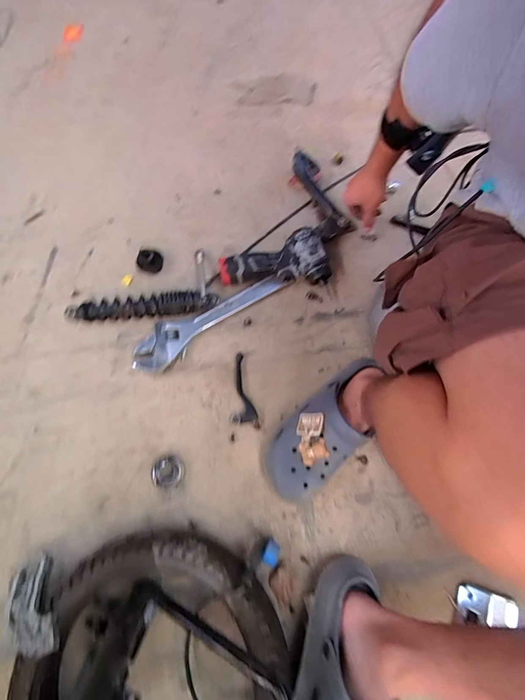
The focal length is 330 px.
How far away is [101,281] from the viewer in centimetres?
68.5

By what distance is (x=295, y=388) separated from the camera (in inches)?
23.50

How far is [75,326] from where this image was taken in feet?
2.11

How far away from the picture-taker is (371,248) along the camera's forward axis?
678mm

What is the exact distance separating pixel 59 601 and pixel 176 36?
4.243 ft

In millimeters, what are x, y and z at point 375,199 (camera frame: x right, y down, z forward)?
(195, -258, 574)

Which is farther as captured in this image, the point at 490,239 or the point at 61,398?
the point at 61,398

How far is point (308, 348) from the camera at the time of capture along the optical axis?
62.2cm

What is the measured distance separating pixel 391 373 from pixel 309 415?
0.19 m

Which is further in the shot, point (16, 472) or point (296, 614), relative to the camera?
point (16, 472)

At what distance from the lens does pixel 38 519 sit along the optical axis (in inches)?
21.39

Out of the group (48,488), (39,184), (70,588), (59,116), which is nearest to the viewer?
(70,588)

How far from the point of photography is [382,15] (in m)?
0.92

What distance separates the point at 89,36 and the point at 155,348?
3.114 feet

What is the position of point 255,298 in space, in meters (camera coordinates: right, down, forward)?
(-0.013, -0.099, 0.640)

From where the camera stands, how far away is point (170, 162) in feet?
2.45

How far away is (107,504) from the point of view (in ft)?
1.81

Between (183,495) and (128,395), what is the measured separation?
0.663 ft

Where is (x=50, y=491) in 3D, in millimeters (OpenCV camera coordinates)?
(-351, 234, 555)

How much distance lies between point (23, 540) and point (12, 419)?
20.1 centimetres

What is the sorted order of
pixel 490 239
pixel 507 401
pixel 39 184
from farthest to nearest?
pixel 39 184 > pixel 490 239 > pixel 507 401

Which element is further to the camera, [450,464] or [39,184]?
[39,184]

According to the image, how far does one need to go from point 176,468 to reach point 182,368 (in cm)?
17.3
